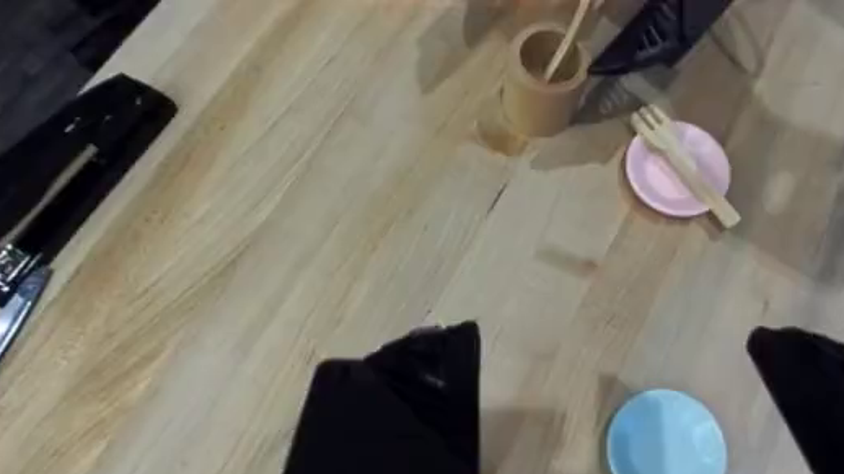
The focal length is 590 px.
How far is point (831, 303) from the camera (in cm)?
43.5
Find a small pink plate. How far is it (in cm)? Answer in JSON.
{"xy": [659, 188], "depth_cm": 44.8}
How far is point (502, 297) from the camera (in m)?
0.422
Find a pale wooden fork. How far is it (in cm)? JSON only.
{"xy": [652, 122], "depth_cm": 45.1}
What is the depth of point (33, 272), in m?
0.400
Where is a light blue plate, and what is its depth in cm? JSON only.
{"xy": [667, 445], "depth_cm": 39.6}
